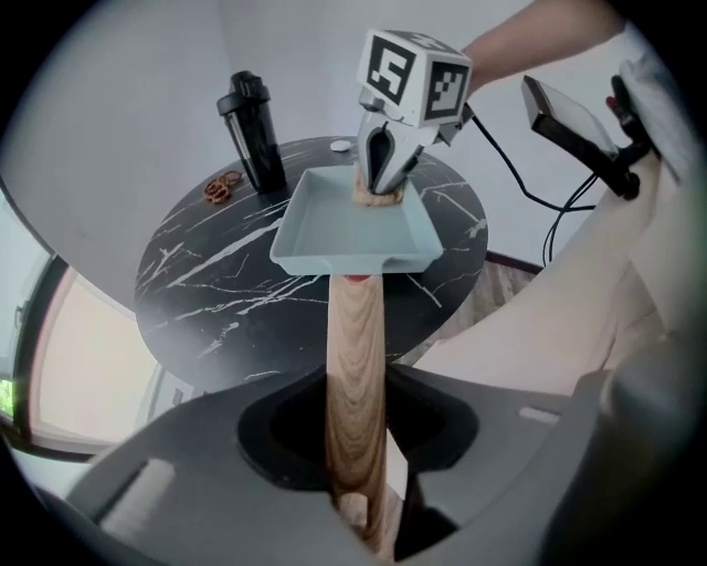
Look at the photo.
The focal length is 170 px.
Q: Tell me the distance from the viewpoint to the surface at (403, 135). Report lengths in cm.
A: It's roughly 14.6 centimeters from the lens.
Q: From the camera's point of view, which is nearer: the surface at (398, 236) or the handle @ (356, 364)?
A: That would be the handle @ (356, 364).
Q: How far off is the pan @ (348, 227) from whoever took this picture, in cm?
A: Roughly 21.0 centimeters from the viewpoint.
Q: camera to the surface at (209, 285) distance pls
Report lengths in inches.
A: That's 6.9 inches.
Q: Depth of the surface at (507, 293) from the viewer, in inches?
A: I'd say 37.6 inches.
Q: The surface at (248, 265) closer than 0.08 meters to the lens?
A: Nope.
